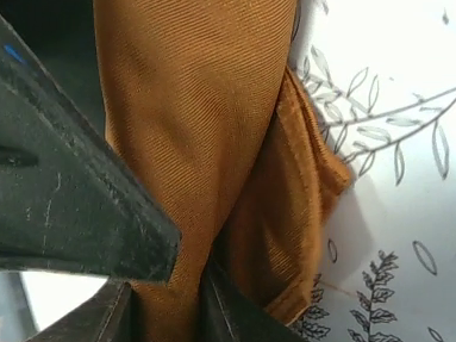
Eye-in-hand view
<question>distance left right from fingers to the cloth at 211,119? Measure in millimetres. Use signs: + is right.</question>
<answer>+9</answer>
